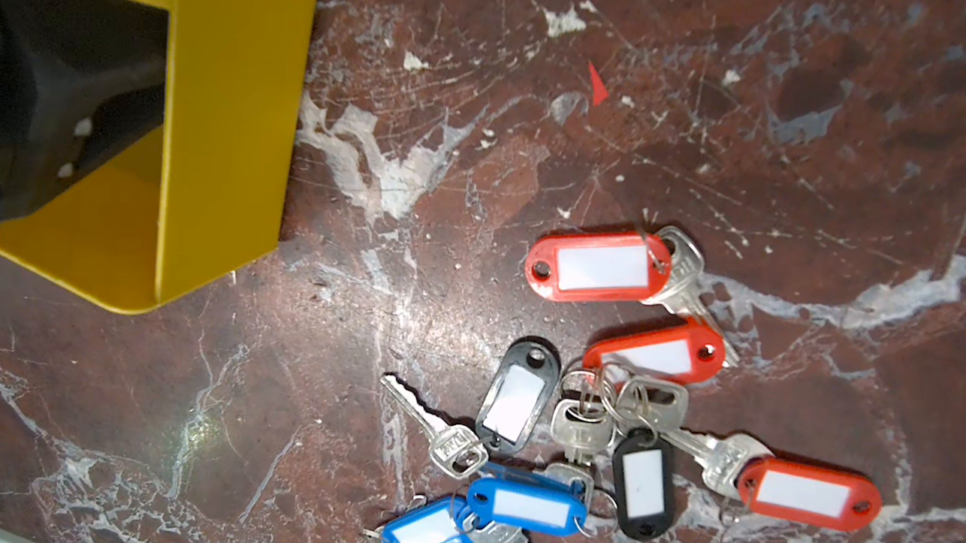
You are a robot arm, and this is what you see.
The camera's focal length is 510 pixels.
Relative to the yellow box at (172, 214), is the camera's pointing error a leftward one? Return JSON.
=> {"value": "no"}
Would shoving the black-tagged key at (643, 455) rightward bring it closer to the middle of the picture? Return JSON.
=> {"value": "no"}
